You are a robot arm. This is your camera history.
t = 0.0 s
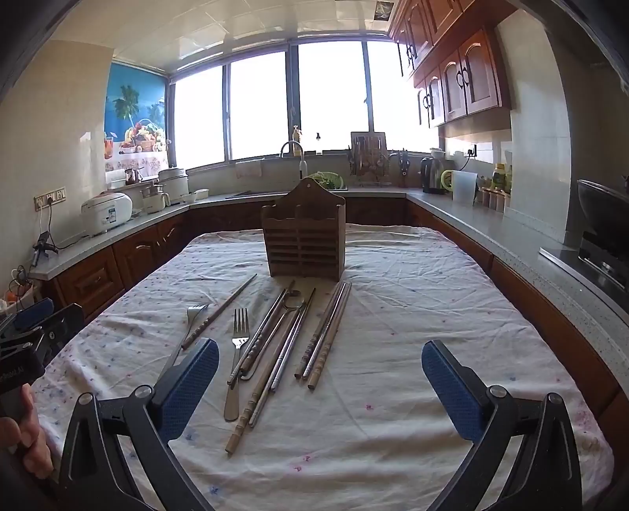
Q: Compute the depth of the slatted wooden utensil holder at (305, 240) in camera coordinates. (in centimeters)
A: About 43.1 centimeters.
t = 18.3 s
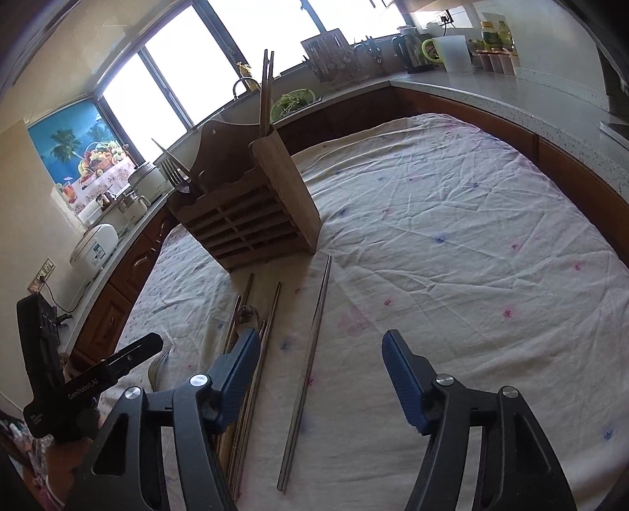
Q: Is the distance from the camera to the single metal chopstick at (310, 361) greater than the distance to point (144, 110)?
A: No.
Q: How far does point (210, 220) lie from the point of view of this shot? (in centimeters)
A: About 25.6 centimeters.
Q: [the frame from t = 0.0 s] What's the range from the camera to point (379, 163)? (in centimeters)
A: About 157.4 centimeters.
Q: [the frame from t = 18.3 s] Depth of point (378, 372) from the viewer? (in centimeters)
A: About 15.3 centimeters.
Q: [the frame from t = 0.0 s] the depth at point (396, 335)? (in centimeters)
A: About 29.3 centimeters.
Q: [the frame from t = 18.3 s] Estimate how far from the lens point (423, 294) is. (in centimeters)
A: About 17.6 centimeters.
